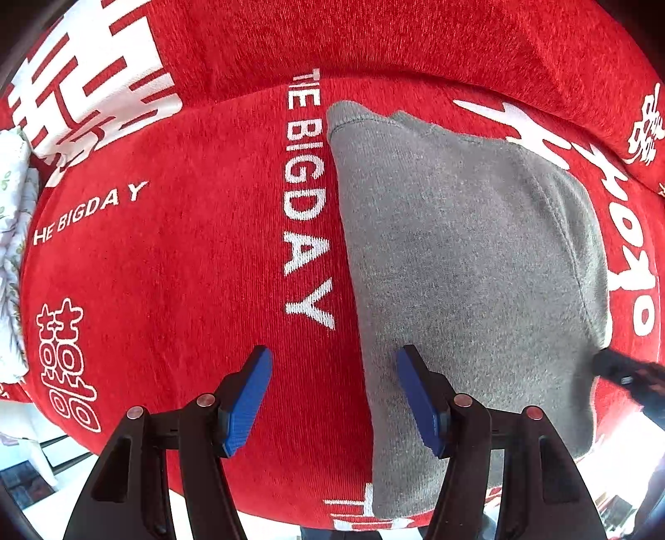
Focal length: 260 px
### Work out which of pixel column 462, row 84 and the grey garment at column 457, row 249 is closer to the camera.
the grey garment at column 457, row 249

